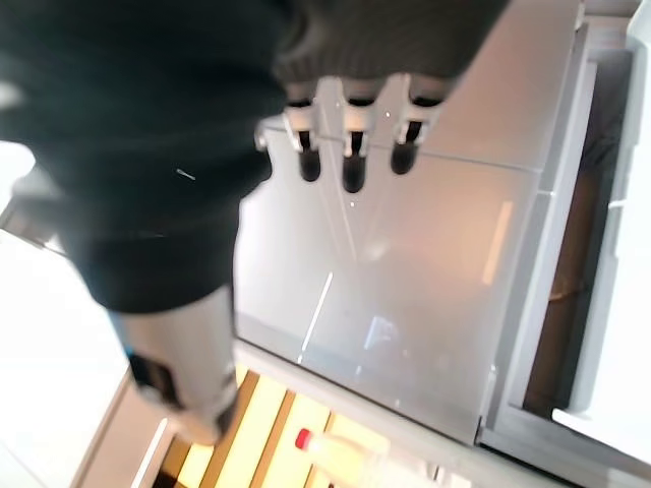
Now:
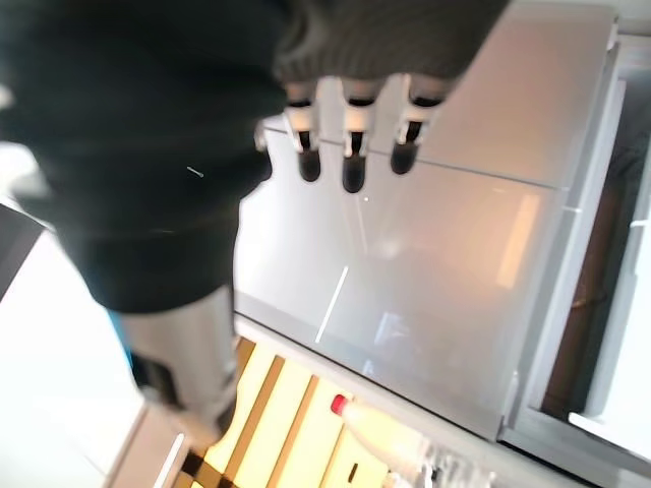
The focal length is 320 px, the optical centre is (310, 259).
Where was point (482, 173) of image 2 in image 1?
[453, 162]
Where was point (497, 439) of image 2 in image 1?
[476, 442]
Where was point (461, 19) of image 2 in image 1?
on the gripper
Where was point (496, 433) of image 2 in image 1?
[474, 436]
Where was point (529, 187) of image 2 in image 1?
[501, 174]
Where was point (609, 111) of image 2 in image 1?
[580, 93]
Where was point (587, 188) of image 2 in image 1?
[561, 173]
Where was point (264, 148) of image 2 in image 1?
on the gripper
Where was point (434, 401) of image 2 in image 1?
[411, 403]
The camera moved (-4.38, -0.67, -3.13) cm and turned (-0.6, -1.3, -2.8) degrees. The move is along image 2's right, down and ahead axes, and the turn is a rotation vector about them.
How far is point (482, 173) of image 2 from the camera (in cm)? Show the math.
Match in image 1: (453, 162)
Lens distortion: small
With the camera's turn undone = (453, 162) rotated by (0.6, 1.3, 2.8) degrees = (467, 165)
Parallax in x = 467 − 482 = -15 px
Pixels from centre = 467 − 310 = 157 px
Depth = (focal length × move right − pixels from centre × move ahead) / parallax = (320 × (-4.38) − 157 × (-3.13)) / (-15) = (-1401.6 − (-491.41)) / (-15) = -910.19 / (-15) = 60.7 cm
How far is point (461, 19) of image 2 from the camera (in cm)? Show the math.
Match in image 1: it moves with the camera, so can't triangulate
Depth by eye ≈ 6.6 cm
